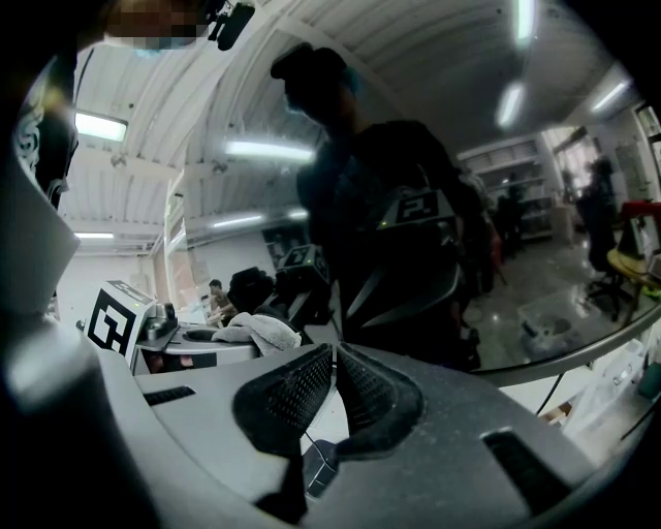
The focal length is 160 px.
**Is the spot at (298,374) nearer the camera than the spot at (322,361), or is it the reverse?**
the spot at (298,374)

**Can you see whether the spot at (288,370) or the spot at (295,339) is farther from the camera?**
the spot at (295,339)

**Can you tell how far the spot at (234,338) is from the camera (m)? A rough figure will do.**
0.15 meters

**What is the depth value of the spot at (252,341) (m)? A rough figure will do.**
0.15 meters

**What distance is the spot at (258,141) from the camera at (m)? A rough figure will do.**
1.34 meters

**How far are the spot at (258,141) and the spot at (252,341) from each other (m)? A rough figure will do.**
2.00 meters

